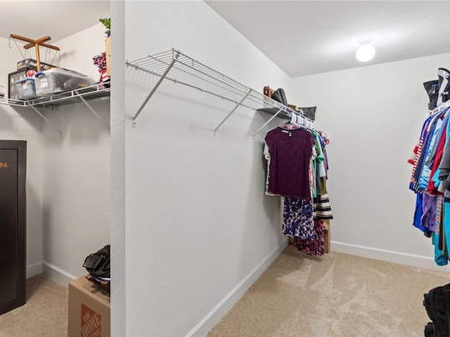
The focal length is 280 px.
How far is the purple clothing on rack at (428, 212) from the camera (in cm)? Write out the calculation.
Edges: (431, 195), (428, 230)
Actual size ≈ 20.3 cm
Size in pixels = sqrt((431 - 428)^2 + (230 - 195)^2) = 35 px
Depth = focal length * actual size / size in pixels = 280 * 20.3 / 35 = 162.4 cm
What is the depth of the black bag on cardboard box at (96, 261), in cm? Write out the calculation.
Edges: (105, 245), (105, 278)
Actual size ≈ 21.6 cm
Size in pixels = 278 - 245 = 33 px
Depth = focal length * actual size / size in pixels = 280 * 21.6 / 33 = 183.3 cm
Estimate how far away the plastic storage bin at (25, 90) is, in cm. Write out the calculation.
Edges: (25, 77), (29, 99)
Actual size ≈ 18.7 cm
Size in pixels = sqrt((29 - 25)^2 + (99 - 77)^2) = 22 px
Depth = focal length * actual size / size in pixels = 280 * 18.7 / 22 = 238.0 cm
